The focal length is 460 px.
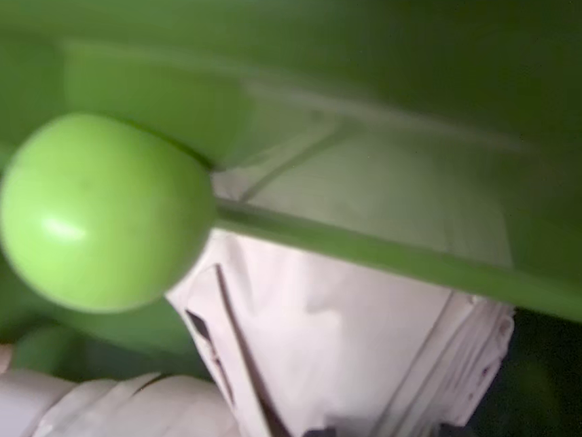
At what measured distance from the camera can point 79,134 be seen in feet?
0.218

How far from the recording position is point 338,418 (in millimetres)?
105

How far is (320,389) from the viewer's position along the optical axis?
4.19 inches

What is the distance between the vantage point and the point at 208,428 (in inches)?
5.47

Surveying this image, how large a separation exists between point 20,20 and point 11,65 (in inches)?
0.41

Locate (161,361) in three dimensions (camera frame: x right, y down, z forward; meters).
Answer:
(-0.043, 0.046, 0.170)

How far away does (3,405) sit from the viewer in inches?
6.05

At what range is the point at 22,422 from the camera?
0.151 metres

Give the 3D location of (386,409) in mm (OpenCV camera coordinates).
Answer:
(23, 40, 104)

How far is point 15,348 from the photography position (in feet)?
0.577

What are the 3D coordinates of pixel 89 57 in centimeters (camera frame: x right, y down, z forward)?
(-2.4, -1.8, 5.8)

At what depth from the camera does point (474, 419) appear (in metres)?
0.143

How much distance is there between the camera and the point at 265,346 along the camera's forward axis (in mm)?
112

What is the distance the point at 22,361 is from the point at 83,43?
0.150 m
